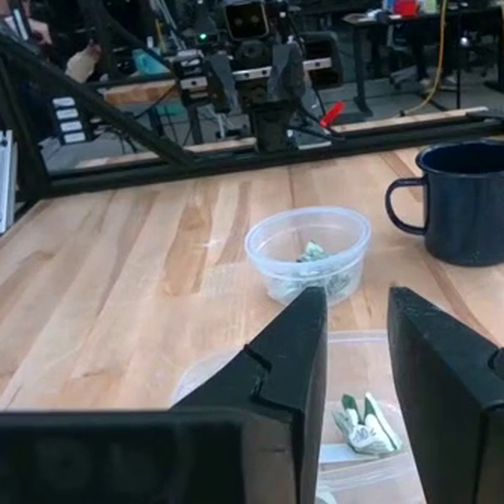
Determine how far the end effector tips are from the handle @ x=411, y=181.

approx. 35.8 cm

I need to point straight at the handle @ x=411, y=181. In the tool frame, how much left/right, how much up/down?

7.2 cm right and 6.0 cm down

